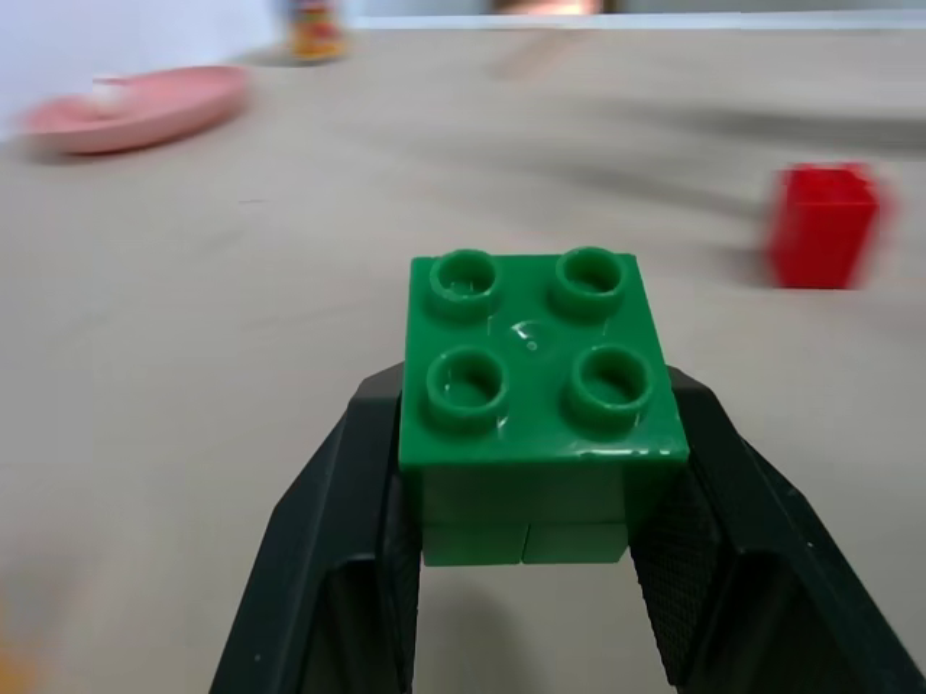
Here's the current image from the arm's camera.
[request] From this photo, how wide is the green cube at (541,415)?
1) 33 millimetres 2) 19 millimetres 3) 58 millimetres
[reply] 1)
